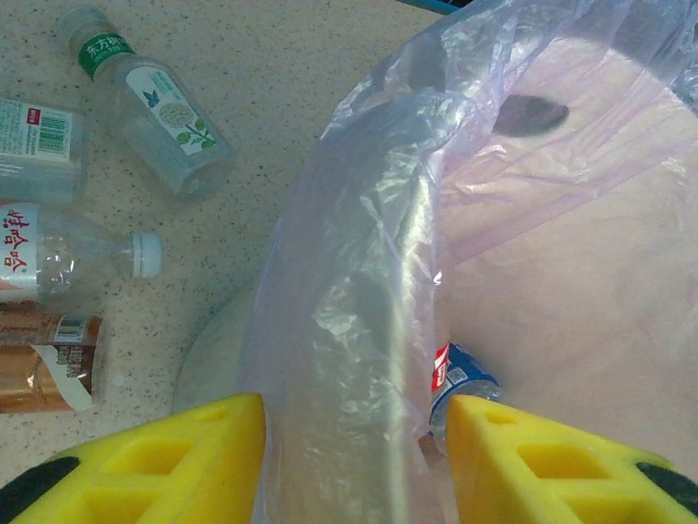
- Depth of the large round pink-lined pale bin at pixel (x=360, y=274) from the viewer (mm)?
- 66 mm
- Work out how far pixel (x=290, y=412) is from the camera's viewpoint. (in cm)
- 6.9 cm
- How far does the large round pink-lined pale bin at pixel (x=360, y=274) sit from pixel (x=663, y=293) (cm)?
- 23.8 cm
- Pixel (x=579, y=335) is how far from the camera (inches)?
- 10.8 in
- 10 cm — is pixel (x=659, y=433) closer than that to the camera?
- no
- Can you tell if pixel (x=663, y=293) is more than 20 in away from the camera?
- no
